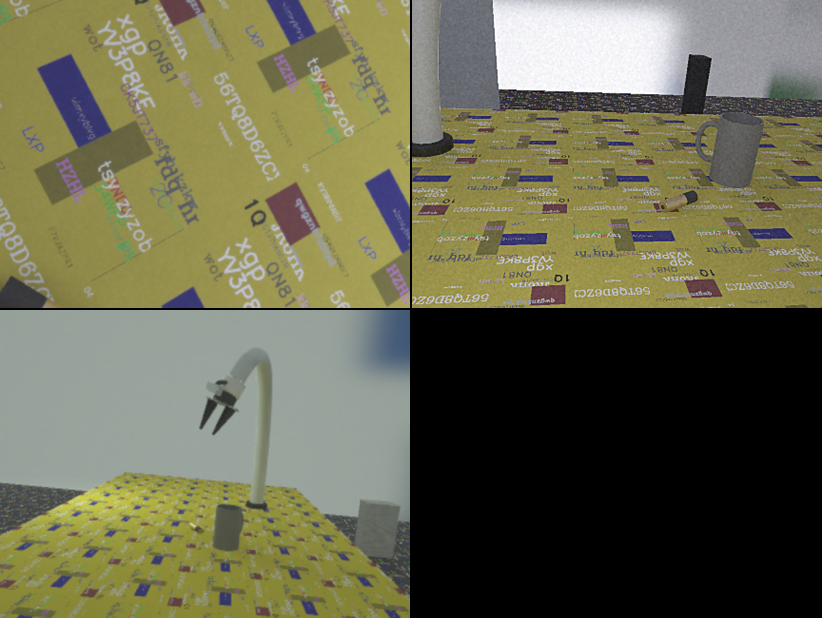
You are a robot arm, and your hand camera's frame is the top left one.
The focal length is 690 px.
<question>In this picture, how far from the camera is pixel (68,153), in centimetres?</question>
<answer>Approximately 42.4cm.</answer>
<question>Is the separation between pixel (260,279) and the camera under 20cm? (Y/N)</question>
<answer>N.</answer>
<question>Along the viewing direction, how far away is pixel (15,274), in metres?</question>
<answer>Approximately 0.404m.</answer>
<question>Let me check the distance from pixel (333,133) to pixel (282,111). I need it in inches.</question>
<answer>Approximately 1.6in.</answer>
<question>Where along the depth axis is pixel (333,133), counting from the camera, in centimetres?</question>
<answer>Approximately 47.8cm.</answer>
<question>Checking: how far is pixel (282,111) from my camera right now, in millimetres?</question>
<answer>Approximately 469mm.</answer>
